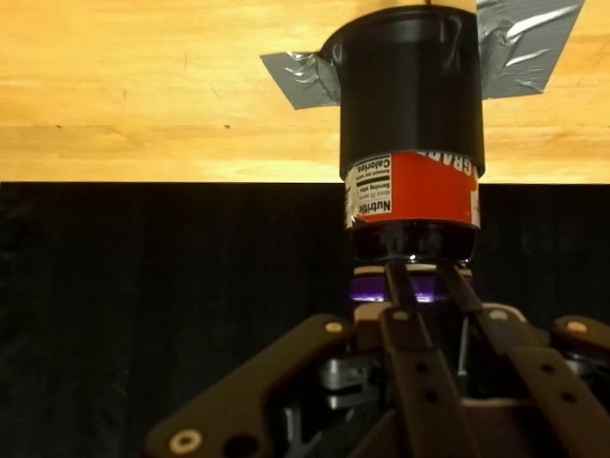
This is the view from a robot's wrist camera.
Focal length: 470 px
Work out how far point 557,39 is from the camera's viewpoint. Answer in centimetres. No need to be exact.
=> 25 centimetres
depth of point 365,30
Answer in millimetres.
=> 235 millimetres
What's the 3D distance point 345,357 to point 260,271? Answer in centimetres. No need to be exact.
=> 61 centimetres
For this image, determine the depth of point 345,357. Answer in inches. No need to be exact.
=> 5 inches
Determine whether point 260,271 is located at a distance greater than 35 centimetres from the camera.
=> yes
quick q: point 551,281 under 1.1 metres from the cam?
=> yes
